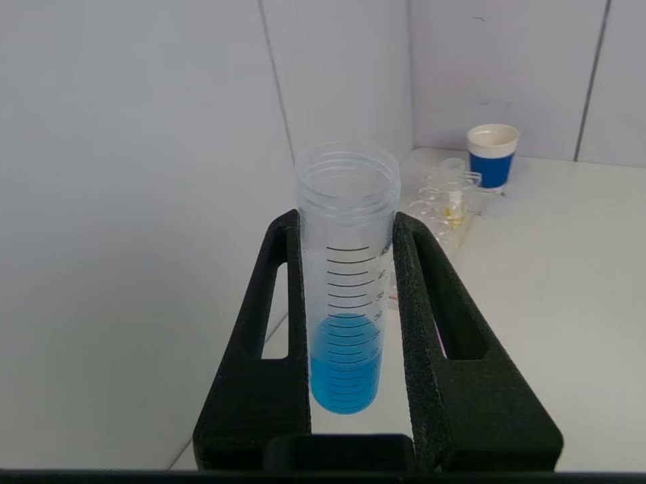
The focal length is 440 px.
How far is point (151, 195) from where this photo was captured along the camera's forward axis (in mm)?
355

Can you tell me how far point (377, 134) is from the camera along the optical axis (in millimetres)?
721

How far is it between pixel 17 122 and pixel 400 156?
673mm

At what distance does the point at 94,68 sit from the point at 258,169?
206 millimetres

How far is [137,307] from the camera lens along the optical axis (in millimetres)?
361

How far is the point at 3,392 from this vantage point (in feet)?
0.91

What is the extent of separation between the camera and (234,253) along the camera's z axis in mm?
462

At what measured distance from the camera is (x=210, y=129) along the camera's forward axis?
1.315 ft

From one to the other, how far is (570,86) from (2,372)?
2.697 feet

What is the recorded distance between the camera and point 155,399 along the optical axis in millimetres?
399

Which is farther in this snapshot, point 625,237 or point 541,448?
point 625,237

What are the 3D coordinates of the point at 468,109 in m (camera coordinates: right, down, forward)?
(0.266, -0.245, 0.804)

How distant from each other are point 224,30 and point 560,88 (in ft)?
1.91

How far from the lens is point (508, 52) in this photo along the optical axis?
721mm

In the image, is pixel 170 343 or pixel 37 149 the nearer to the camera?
pixel 37 149

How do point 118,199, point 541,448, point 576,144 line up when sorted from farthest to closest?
point 576,144, point 118,199, point 541,448

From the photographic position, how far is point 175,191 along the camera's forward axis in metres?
0.38

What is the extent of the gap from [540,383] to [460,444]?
1.521 ft

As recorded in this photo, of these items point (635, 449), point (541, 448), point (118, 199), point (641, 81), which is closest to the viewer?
point (541, 448)

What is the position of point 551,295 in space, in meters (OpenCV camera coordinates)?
(0.286, 0.067, 0.551)

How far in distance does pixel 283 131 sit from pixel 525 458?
0.47m

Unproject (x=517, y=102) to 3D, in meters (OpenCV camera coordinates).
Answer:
(0.339, -0.243, 0.761)

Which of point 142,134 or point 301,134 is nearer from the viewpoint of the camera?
point 142,134
